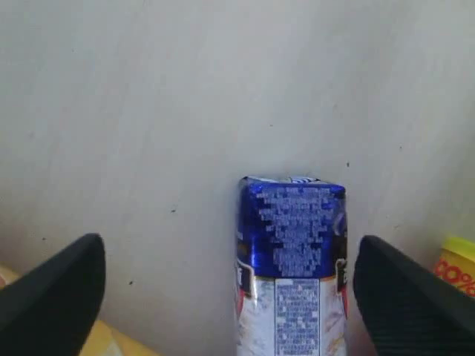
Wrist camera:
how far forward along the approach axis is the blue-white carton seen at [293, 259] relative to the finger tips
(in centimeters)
1.6 cm.
